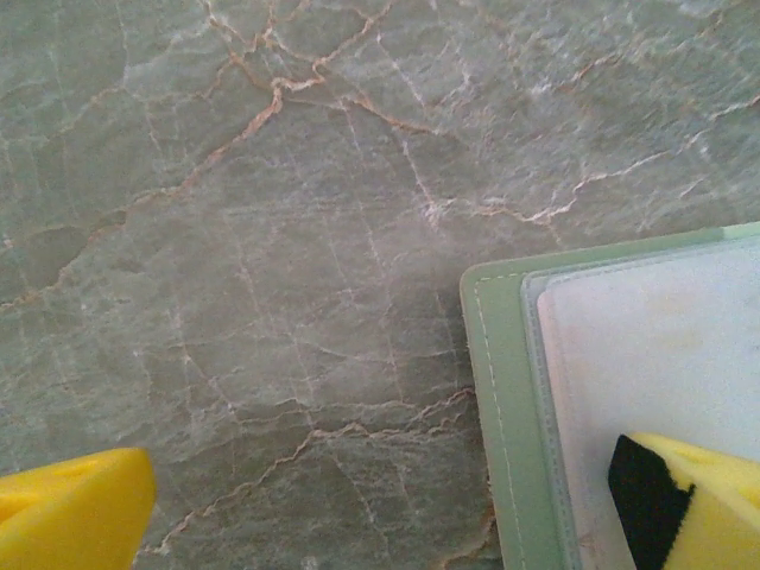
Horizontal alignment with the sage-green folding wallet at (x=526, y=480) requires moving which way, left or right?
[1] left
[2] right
[2] right
